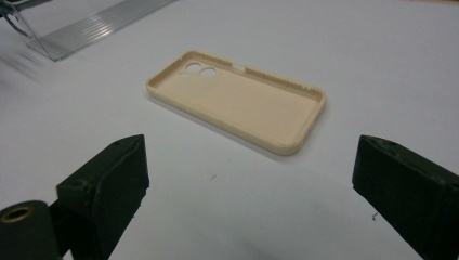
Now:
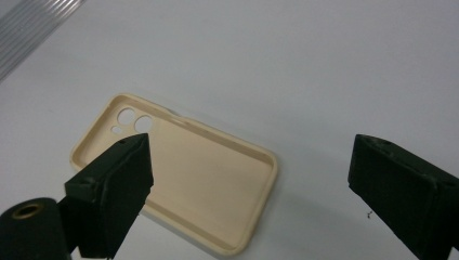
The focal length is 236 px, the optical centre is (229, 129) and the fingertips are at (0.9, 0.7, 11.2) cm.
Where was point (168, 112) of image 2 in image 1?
[230, 64]
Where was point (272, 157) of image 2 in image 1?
[320, 92]
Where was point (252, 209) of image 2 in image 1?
[301, 128]
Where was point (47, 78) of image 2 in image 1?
[129, 43]
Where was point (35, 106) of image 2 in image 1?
[118, 57]
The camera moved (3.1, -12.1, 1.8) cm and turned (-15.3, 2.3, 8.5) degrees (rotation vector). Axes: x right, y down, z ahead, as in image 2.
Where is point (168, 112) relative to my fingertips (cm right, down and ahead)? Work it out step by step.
In image 1: (230, 64)
Lens distortion: small
Corrected for the turn = (230, 64) rotated by (15.3, -2.3, -8.5) degrees = (204, -10)
Disparity in y = -10 - 112 = -122 px
Pixels from centre = -10 - 129 = -139 px
Depth = (focal length × move down - pixels from centre × move ahead) / disparity = (236 × (-12.1) - (-139) × 1.8) / (-122) = (-2855.6 - (-250.2)) / (-122) = -2605.4 / (-122) = 21.4 cm
Right of the camera = (x - centre x) × depth / focal length = (168 - 229) × 21.4 / 236 = -5.5 cm
Down from the camera = (y - centre y) × depth / focal length = (112 - 129) × 21.4 / 236 = -1.5 cm
From the fingertips = (right, down, depth) - fingertips = (-5.5, -1.5, 21.4) - (0.9, 0.7, 11.2) = (-6.4, -2.2, 10.2) cm
Between the fingers? no
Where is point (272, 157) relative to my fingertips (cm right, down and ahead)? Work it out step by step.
In image 1: (320, 92)
Lens distortion: small
Corrected for the turn = (320, 92) rotated by (15.3, -2.3, -8.5) degrees = (305, 10)
Disparity in y = 10 - 157 = -147 px
Pixels from centre = 10 - 129 = -119 px
Depth = (focal length × move down - pixels from centre × move ahead) / disparity = (236 × (-12.1) - (-119) × 1.8) / (-147) = (-2855.6 - (-214.2)) / (-147) = -2641.4 / (-147) = 18.0 cm
Right of the camera = (x - centre x) × depth / focal length = (272 - 229) × 18.0 / 236 = 3.3 cm
Down from the camera = (y - centre y) × depth / focal length = (157 - 129) × 18.0 / 236 = 2.1 cm
From the fingertips = (right, down, depth) - fingertips = (3.3, 2.1, 18.0) - (0.9, 0.7, 11.2) = (2.4, 1.4, 6.8) cm
Between the fingers? no
